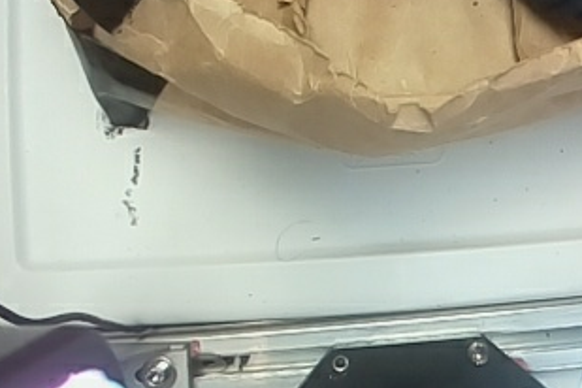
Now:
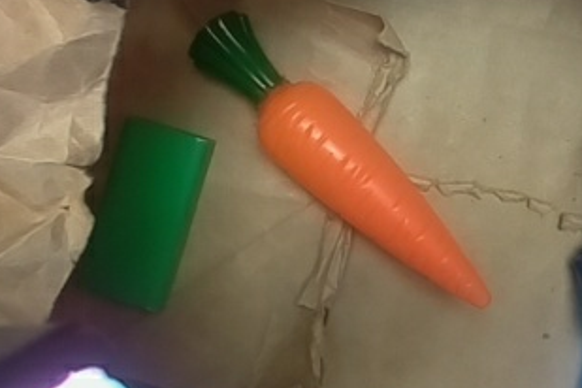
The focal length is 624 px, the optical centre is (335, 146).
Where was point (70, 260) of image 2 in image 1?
out of view
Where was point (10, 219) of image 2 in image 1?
out of view
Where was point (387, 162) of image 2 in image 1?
out of view
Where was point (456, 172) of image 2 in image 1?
out of view
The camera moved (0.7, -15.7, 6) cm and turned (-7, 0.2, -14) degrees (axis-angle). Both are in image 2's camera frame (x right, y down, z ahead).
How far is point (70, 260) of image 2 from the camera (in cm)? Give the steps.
Match in image 1: out of view, so can't triangulate
Estimated depth ≈ 12.3 cm
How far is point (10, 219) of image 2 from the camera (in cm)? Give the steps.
Match in image 1: out of view, so can't triangulate
Estimated depth ≈ 11.8 cm
